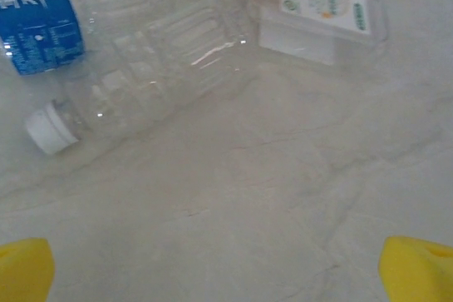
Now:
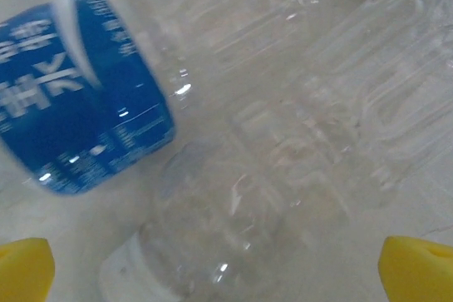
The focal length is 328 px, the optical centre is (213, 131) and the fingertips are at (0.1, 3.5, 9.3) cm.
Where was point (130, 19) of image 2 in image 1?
out of view
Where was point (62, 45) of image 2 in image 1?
out of view
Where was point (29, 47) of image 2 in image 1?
out of view
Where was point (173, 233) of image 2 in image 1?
[74, 98]
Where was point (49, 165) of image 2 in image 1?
[12, 37]
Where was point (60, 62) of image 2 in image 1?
out of view
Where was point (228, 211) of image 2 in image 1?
[104, 84]
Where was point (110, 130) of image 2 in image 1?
[47, 28]
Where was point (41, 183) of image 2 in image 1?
[5, 47]
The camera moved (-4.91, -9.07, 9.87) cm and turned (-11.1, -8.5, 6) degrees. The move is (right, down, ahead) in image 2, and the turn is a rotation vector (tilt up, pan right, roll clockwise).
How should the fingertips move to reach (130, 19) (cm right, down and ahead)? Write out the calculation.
Match in image 1: out of view, so can't triangulate
Depth ≈ 9.7 cm
Right of the camera = (x - centre x) · depth / focal length = (130 - 213) · 9.7 / 328 = -2.5 cm
Down from the camera = (y - centre y) · depth / focal length = (19 - 131) · 9.7 / 328 = -3.3 cm
From the fingertips = (right, down, depth) - fingertips = (-2.5, -3.3, 9.7) - (0.1, 3.5, 9.3) = (-2.6, -6.8, 0.4) cm
If I closed now, would that point be between the fingertips? no
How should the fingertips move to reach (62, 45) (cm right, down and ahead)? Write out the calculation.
Match in image 1: out of view, so can't triangulate
Depth ≈ 9.0 cm
Right of the camera = (x - centre x) · depth / focal length = (62 - 213) · 9.0 / 328 = -4.1 cm
Down from the camera = (y - centre y) · depth / focal length = (45 - 131) · 9.0 / 328 = -2.4 cm
From the fingertips = (right, down, depth) - fingertips = (-4.1, -2.4, 9.0) - (0.1, 3.5, 9.3) = (-4.2, -5.9, -0.3) cm
If I closed now, would that point be between the fingertips? no
